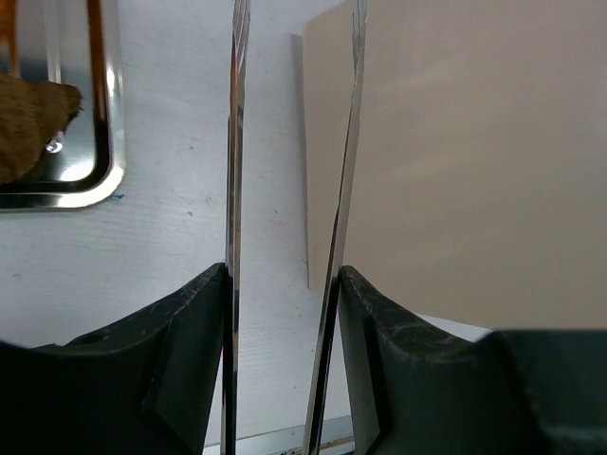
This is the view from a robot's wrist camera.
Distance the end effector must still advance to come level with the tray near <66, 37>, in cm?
19.5
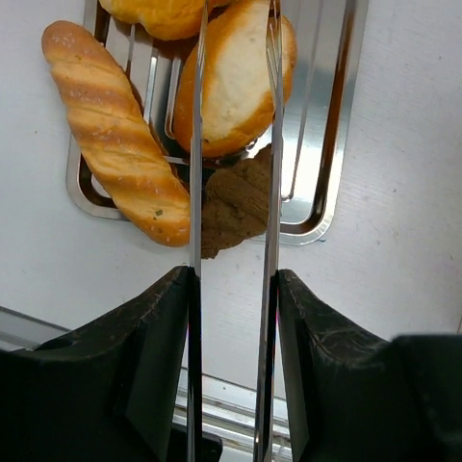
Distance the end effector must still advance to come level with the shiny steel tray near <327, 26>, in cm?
30.3
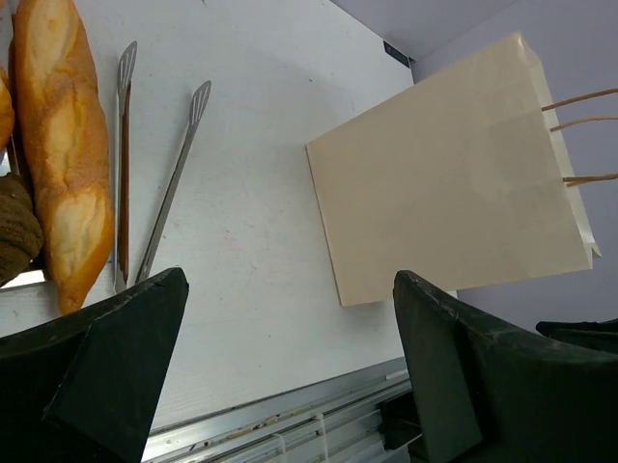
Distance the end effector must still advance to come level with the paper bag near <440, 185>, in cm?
25.5
